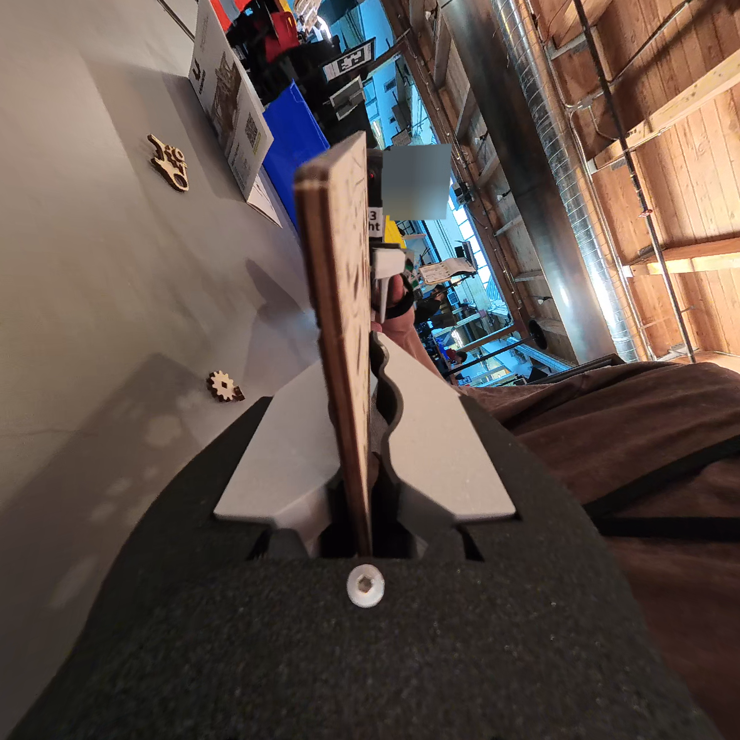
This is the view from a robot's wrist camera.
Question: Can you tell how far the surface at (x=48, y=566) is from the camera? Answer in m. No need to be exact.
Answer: 0.09 meters

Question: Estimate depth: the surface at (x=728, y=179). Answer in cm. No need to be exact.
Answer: 256 centimeters

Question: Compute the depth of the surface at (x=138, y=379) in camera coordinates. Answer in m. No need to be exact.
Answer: 0.14 meters

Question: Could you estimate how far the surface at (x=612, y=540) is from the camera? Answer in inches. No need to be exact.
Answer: 11 inches

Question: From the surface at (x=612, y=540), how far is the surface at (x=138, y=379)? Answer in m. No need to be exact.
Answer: 0.37 meters

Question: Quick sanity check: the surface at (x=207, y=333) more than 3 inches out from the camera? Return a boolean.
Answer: true

